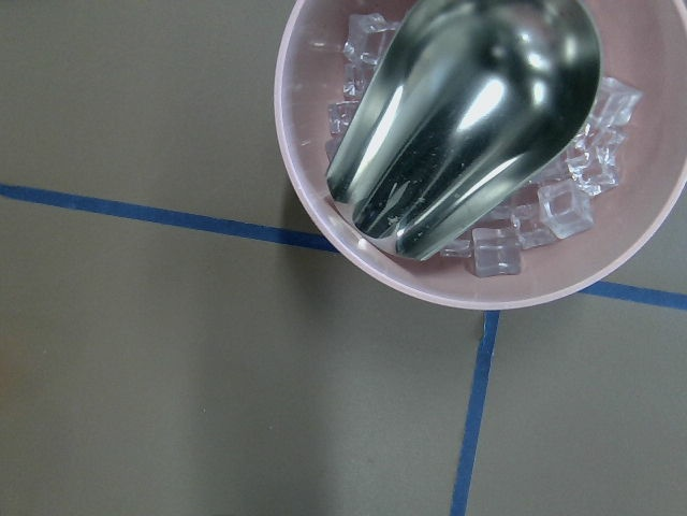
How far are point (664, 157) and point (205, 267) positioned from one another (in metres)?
0.275

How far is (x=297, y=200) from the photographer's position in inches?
13.13

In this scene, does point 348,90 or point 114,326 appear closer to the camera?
point 348,90

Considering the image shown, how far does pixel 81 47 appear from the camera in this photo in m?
0.336

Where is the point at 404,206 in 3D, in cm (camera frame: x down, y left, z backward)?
(-2.7, -3.2, -26.9)

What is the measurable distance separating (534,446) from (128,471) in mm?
276

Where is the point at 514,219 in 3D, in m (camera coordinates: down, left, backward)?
(-0.021, -0.098, -0.285)

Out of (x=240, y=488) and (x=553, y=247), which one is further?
(x=240, y=488)

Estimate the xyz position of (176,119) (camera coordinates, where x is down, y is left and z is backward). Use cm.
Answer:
(-9.2, 11.3, -33.5)

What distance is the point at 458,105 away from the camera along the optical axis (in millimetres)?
252

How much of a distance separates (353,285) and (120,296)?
15.9cm

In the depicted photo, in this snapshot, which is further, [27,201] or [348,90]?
[27,201]

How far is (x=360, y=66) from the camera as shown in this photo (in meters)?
0.290

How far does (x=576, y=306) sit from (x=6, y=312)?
387 millimetres

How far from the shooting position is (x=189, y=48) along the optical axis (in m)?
0.333

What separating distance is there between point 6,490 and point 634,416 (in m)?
0.433

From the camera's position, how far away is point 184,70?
334mm

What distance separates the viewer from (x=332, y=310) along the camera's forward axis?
334mm

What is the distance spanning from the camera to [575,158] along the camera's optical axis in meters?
0.277

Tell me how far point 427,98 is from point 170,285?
208mm

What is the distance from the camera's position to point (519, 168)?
0.248 m
